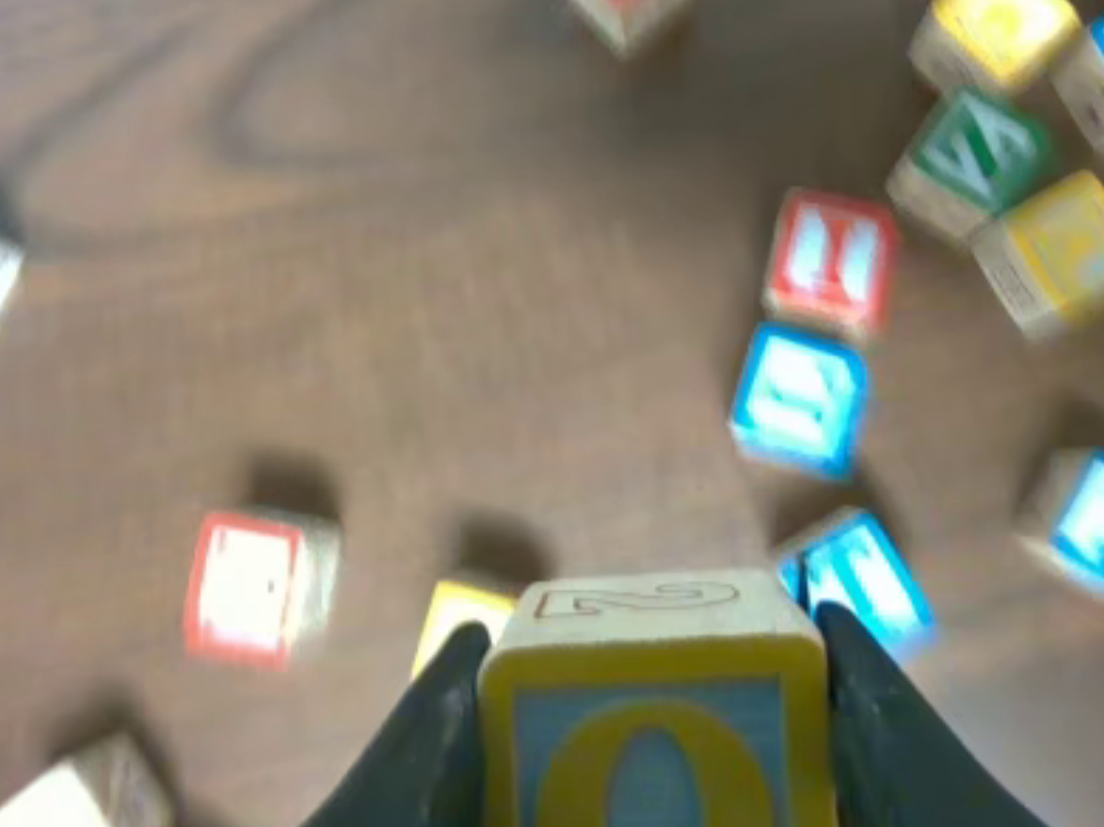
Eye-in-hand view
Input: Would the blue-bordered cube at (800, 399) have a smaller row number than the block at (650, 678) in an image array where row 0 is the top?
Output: Yes
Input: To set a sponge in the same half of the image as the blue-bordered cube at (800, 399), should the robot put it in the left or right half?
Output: Right
